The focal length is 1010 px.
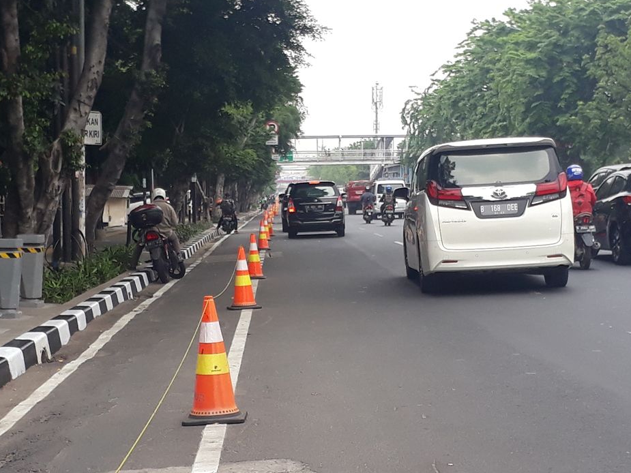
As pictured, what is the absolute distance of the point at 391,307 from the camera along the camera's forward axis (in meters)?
12.5

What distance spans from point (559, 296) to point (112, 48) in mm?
14027

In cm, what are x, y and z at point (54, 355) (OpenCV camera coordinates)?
(-260, 118, 998)

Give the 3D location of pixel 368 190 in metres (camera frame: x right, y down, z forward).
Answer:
(2.72, -2.35, 51.55)

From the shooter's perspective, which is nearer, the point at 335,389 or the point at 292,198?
the point at 335,389

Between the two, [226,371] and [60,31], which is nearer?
[226,371]

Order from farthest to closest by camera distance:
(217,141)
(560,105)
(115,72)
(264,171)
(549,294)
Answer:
(264,171)
(560,105)
(217,141)
(115,72)
(549,294)

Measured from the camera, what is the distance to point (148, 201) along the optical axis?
25.9m

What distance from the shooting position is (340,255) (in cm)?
2288

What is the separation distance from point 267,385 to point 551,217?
20.6 feet

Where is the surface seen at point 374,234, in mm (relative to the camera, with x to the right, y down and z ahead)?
(1954, -79, 33554)

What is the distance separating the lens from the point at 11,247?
11.2 meters

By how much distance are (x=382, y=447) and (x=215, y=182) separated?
51.9 m

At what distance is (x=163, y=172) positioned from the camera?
1358 inches

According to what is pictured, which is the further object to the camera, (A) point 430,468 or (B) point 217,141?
(B) point 217,141

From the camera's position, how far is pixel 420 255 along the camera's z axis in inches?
533

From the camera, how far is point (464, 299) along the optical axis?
42.5ft

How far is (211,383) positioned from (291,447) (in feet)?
3.07

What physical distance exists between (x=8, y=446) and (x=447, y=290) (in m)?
8.63

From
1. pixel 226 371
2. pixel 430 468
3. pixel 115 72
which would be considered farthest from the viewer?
pixel 115 72

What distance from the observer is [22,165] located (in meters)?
15.7

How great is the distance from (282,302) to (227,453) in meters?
7.63

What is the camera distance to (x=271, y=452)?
19.3 ft
